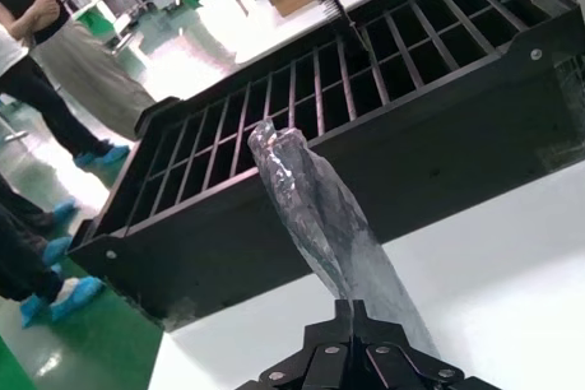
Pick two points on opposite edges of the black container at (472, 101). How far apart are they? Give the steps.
Physical size ≈ 56.1 cm
Opposite edges: (75, 239), (581, 26)
Apparent size = √((581 − 75)² + (239 − 26)²) = 549 px
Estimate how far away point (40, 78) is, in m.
3.167
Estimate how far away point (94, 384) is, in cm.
174.7
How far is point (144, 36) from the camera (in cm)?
651.2
